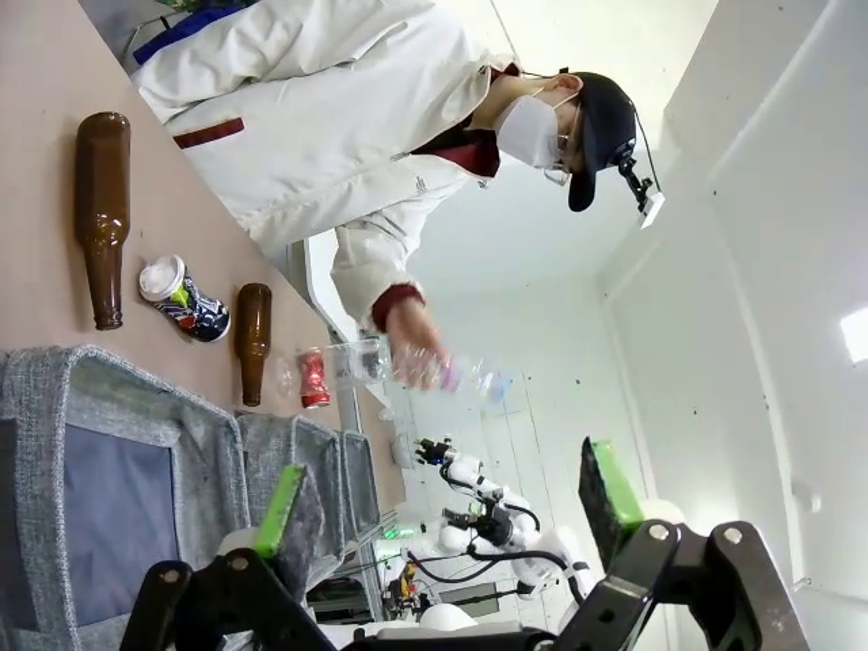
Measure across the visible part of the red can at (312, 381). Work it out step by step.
Actual size ≈ 12.3 cm
Opposite edges: (307, 351), (317, 407)
Apparent size = √((317 − 307)² + (407 − 351)²) = 57 px
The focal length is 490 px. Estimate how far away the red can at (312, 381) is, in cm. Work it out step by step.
Depth = focal length × actual size / apparent size = 490 × 12.3 / 57 = 105.7 cm
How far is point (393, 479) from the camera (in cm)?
274.8
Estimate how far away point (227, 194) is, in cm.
72.3
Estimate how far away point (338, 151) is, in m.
0.706
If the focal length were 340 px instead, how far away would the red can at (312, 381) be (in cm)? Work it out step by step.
Depth = focal length × actual size / apparent size = 340 × 12.3 / 57 = 73.4 cm
